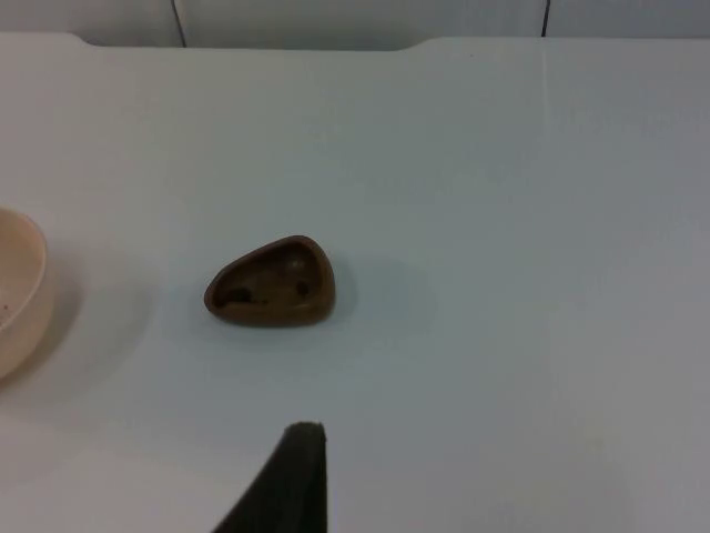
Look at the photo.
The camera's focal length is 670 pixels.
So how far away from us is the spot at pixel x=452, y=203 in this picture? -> Maybe 56.1 cm.
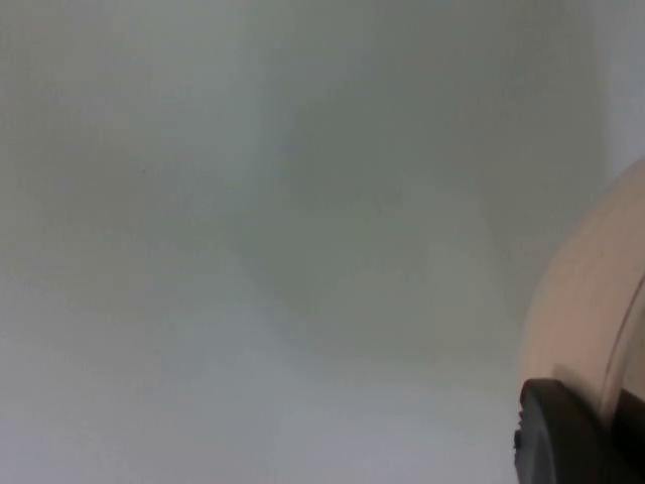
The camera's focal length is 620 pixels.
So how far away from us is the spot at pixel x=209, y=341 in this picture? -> Maybe 21.6 cm.
